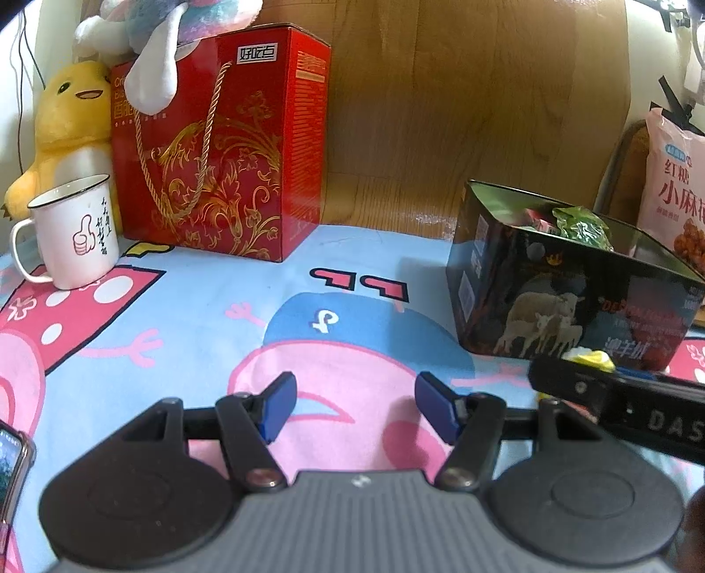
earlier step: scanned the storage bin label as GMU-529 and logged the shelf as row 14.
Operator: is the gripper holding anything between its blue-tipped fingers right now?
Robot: no, the fingers are open with nothing between them.
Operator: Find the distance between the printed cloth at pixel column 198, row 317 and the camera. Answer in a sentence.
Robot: It's 201 mm away.
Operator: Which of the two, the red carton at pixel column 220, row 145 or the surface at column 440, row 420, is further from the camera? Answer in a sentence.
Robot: The red carton at pixel column 220, row 145 is further away.
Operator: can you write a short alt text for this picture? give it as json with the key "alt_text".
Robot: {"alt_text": "a robot gripper over a table with a cartoon-print cloth, with a mug, a gift box, plush toys and an open box of packets around it"}
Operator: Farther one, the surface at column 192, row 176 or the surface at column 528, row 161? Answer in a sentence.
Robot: It's the surface at column 528, row 161.
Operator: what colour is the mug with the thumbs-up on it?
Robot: the mug is white with a dark rim.
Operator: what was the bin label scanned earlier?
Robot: the bin label was GMU-529.
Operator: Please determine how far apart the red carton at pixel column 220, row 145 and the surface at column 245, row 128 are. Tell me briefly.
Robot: Somewhere around 27 mm.
